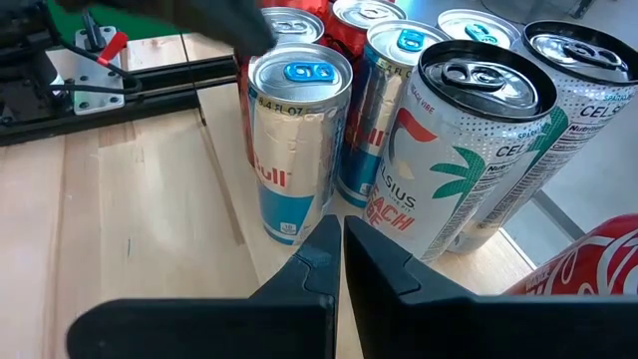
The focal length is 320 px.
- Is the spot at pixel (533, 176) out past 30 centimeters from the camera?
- no
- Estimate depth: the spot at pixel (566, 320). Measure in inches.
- about 1.3 inches
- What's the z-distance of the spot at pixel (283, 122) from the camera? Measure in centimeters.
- about 15.2 centimeters
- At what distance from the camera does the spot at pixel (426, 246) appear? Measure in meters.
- about 0.179 meters
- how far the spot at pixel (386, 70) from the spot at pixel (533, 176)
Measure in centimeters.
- about 9.8 centimeters
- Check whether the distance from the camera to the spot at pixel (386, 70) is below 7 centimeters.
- no
